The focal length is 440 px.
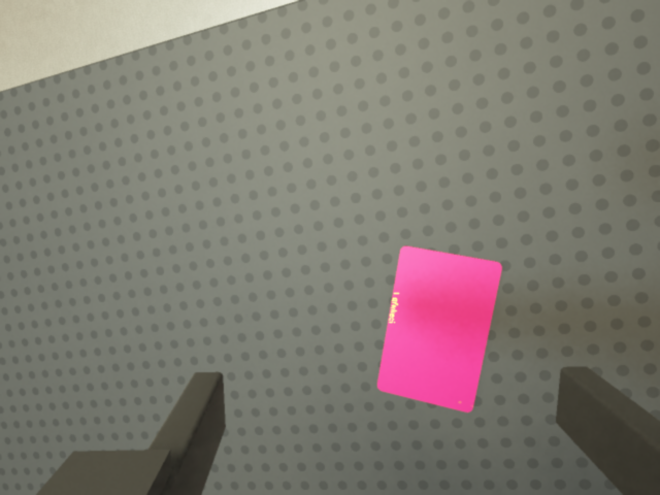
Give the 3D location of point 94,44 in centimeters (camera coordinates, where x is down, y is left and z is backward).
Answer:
(-51.9, 60.3, -113.2)

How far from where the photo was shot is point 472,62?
0.227 metres

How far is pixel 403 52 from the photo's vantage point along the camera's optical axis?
235mm

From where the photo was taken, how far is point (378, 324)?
254 millimetres

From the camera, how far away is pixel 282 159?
10.15 inches

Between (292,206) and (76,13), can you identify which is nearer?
(292,206)

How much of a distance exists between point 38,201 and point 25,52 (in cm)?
118.3

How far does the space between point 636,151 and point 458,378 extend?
146 mm

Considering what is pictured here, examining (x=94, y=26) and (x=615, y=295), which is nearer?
(x=615, y=295)

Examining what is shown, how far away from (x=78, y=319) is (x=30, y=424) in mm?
96

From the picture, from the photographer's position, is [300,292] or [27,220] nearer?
[300,292]

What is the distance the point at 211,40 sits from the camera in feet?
0.855

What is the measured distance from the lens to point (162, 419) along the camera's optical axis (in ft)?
0.977

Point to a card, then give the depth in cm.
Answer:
(438, 327), 24.5 cm

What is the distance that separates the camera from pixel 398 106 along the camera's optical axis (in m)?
0.239

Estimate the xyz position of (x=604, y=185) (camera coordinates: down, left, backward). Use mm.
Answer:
(-31, -136, -219)

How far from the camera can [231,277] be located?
0.274 m

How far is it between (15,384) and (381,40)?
1.136 feet
